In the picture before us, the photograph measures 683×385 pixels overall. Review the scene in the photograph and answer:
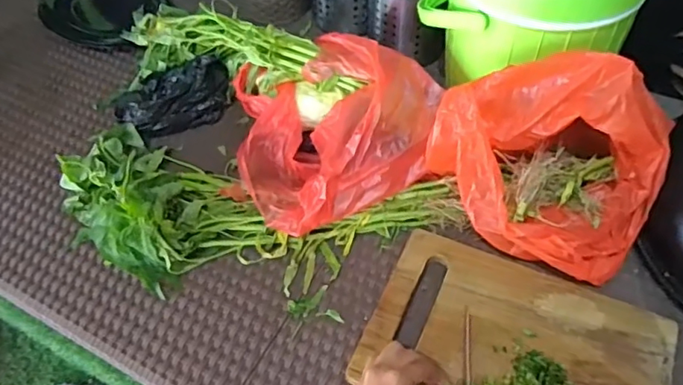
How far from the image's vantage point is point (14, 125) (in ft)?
2.84

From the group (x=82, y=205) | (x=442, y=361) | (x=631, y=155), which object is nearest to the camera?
(x=442, y=361)

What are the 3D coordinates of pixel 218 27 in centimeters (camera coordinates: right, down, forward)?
(-18.3, -24.7, 82.9)

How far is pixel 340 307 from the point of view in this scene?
2.069 ft

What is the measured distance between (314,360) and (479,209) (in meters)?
0.24

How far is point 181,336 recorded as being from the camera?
0.61 meters

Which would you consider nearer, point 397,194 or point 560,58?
point 560,58

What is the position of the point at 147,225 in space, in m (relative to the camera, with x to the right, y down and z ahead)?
(-0.221, 0.038, 0.631)

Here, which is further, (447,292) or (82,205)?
(82,205)

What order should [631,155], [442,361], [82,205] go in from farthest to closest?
1. [82,205]
2. [631,155]
3. [442,361]

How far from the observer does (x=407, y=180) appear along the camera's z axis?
26.38 inches

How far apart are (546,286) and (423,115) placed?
9.48 inches

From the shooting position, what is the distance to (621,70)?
567 mm

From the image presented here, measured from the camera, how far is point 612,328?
1.907 feet

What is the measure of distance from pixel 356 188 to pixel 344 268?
9.7cm

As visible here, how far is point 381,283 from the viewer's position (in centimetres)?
64.7

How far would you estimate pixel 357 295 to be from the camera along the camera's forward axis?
63.8 centimetres

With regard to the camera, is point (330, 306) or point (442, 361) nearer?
point (442, 361)

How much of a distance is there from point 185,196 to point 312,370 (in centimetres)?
27.7

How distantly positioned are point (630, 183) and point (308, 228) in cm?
37.2

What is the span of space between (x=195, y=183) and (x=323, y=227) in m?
0.19

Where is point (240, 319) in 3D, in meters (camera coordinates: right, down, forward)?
(-0.114, 0.144, 0.626)

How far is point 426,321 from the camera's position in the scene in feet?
1.98
